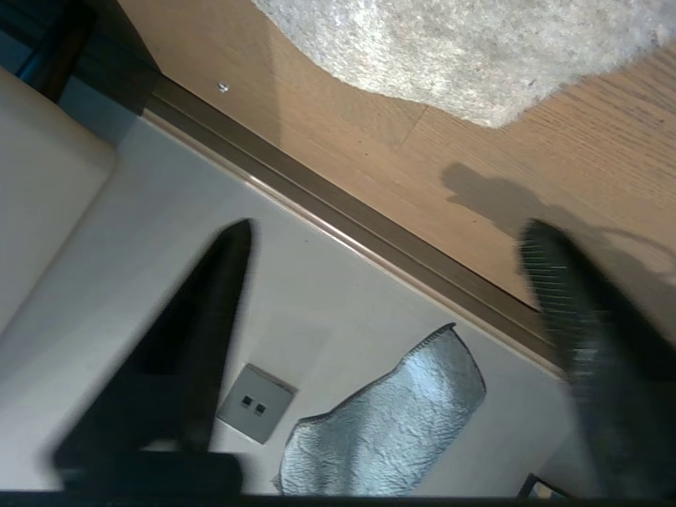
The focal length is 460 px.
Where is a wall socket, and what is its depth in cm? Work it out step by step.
Pixel: (254, 405)
Edges: (239, 430), (270, 378)
Span in the image = sqrt((270 - 239)^2 + (430 - 378)^2) = 61 px
Real span ≈ 8.8 cm
Distance = focal length * real span / span in the image = 460 * 8.8 / 61 = 66.4 cm
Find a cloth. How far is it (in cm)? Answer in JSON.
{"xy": [473, 57], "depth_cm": 23.4}
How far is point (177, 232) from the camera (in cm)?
68.1
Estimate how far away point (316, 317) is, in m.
0.696
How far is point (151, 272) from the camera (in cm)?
67.4
